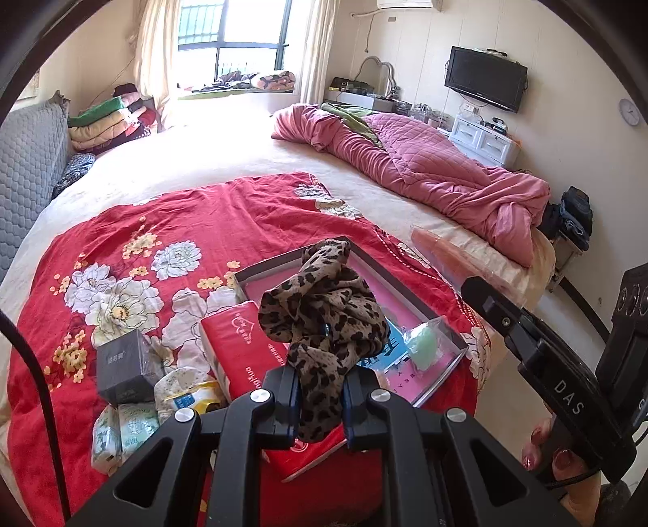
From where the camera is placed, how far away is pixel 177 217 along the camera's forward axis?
1.672ft

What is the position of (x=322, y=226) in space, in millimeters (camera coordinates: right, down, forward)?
(2, -121, 515)

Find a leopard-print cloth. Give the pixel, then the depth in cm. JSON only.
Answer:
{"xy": [324, 316], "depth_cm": 10.2}

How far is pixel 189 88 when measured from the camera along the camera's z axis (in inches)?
76.41

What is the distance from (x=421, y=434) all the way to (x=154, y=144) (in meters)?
1.567

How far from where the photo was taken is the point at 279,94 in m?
2.302

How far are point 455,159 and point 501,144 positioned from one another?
120.2 centimetres

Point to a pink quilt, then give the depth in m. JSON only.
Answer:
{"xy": [425, 166], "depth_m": 0.710}

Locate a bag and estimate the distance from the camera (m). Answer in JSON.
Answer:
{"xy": [423, 345], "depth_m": 0.303}

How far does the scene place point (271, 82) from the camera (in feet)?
7.095

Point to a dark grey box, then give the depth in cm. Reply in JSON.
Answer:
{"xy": [126, 367], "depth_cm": 20.0}

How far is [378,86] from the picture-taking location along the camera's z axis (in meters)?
2.618

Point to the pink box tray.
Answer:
(429,314)

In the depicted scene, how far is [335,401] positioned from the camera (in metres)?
0.088

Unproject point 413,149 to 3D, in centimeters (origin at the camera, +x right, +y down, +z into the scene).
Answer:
(33.1, -48.3, 76.2)

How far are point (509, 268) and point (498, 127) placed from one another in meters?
1.740

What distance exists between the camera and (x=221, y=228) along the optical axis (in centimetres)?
49.5

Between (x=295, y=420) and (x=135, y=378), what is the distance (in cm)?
23.2

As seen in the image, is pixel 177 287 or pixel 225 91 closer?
pixel 177 287

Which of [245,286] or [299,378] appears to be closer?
[299,378]

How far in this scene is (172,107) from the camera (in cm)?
161.9

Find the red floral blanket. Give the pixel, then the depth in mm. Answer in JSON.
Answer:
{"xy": [122, 243], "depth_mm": 419}

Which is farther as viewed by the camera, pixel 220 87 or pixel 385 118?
pixel 220 87
